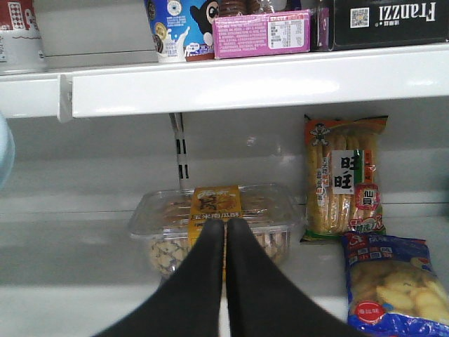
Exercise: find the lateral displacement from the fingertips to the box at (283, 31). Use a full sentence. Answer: Lining my fingers up with the box at (283, 31) takes a sideways move of 2.1 inches right.
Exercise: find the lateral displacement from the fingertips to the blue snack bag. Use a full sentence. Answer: Lining my fingers up with the blue snack bag takes a sideways move of 7.6 inches right.
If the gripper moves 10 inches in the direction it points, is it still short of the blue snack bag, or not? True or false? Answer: false
